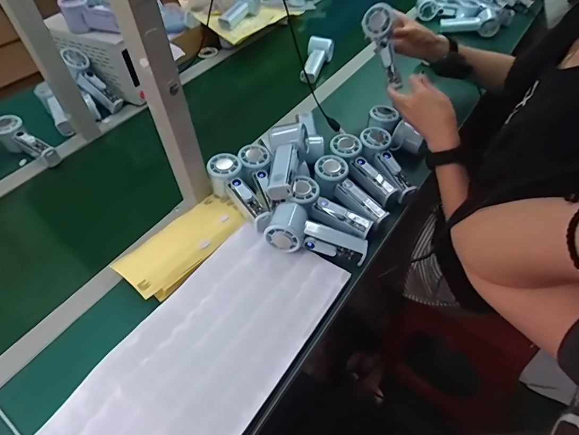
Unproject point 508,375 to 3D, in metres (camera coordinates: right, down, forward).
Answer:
(0.497, 0.358, 0.832)

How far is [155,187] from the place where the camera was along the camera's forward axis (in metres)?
0.957

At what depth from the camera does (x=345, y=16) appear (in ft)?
4.335

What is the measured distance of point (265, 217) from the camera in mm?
573

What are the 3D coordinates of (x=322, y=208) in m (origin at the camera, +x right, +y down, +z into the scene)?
(0.054, -0.014, 0.592)

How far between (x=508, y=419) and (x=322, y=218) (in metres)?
0.679

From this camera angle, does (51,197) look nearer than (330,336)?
Yes

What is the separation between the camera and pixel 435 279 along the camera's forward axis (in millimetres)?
743

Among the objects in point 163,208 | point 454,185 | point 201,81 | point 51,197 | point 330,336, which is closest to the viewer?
point 454,185

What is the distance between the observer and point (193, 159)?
0.582 metres

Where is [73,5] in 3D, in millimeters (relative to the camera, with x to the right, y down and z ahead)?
(-439, -431, 745)

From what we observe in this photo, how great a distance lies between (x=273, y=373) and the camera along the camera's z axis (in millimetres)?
461

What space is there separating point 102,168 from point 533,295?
89.3 centimetres

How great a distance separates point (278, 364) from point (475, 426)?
0.686 meters

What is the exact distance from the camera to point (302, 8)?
1187 millimetres

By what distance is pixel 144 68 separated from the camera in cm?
46.0

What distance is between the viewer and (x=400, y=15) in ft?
2.345

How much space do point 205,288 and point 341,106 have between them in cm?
59.6

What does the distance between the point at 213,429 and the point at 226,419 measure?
0.017 metres

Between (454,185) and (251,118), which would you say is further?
(251,118)

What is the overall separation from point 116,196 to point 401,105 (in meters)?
0.709

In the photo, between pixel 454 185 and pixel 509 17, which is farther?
pixel 509 17

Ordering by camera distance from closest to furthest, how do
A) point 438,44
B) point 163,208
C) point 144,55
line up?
point 144,55
point 438,44
point 163,208
